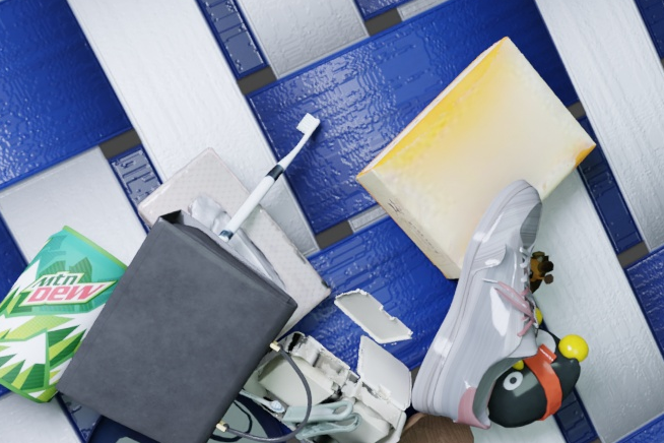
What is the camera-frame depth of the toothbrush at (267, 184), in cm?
87.2
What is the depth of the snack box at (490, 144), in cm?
92.6
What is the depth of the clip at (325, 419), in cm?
85.9
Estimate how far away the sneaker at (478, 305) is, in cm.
85.6
